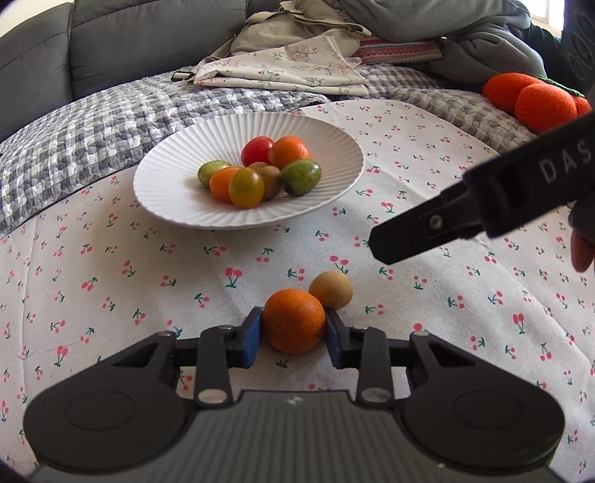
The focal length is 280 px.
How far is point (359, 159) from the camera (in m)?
0.230
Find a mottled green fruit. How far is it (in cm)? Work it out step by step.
Position in the image: (300, 177)
Edges: (283, 186), (320, 167)
Span in the image = sqrt((320 - 283)**2 + (186 - 167)**2) = 42 px
Real span ~ 3.3 cm
Depth = focal length * real span / span in the image = 280 * 3.3 / 42 = 22.0 cm
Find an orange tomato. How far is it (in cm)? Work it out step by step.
Position in the image: (219, 180)
Edges: (218, 200), (226, 167)
Span in the image = sqrt((226 - 218)**2 + (200 - 167)**2) = 34 px
Real span ~ 2.9 cm
Depth = focal length * real span / span in the image = 280 * 2.9 / 34 = 23.9 cm
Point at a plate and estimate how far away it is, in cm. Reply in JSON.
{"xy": [166, 185], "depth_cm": 22.6}
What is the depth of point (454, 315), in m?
0.165
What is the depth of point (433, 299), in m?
0.175
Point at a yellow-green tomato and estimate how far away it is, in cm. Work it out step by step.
Position in the image: (246, 185)
Edges: (229, 188), (264, 188)
Span in the image = 264 - 229 = 35 px
Real span ~ 2.7 cm
Depth = focal length * real span / span in the image = 280 * 2.7 / 35 = 21.6 cm
